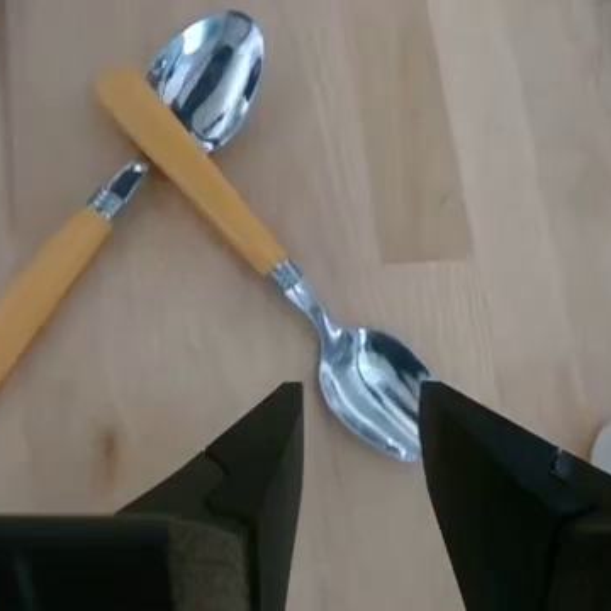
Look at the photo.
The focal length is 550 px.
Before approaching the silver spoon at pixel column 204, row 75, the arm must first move 0.050 meters to the left and 0.065 meters up.
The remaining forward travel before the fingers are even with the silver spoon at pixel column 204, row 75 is 0.128 meters.
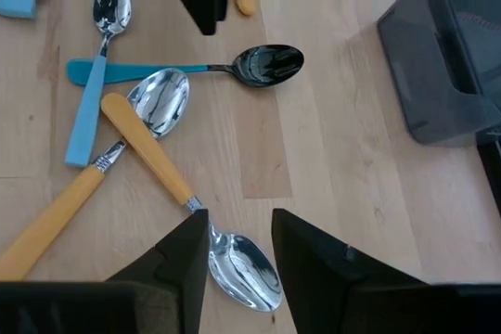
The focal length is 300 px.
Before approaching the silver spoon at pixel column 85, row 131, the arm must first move 0.096 meters to the left and 0.008 meters up.
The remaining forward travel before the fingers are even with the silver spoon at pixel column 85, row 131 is 0.103 meters.
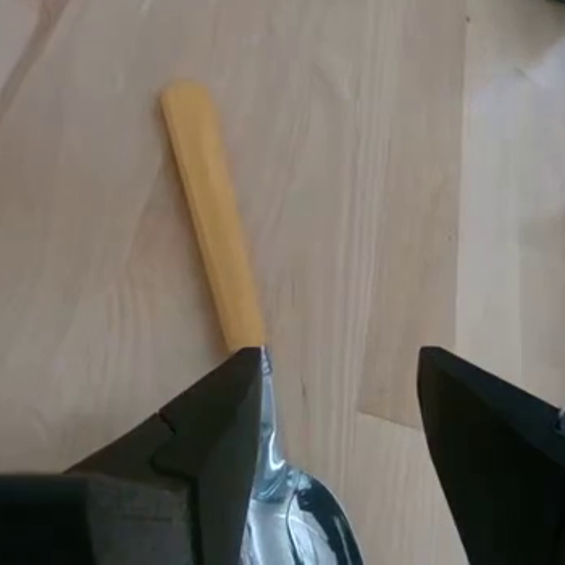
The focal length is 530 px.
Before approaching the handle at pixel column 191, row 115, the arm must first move 0.044 meters to the left and 0.045 meters up.
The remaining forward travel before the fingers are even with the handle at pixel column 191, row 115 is 0.089 meters.
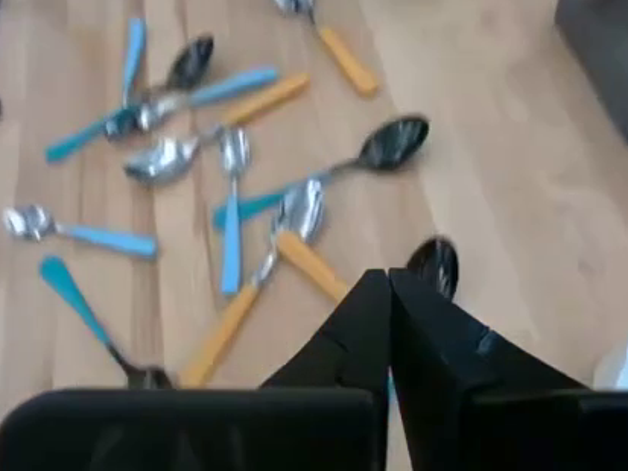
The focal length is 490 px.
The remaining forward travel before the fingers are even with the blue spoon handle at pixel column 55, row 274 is 0.279 meters.
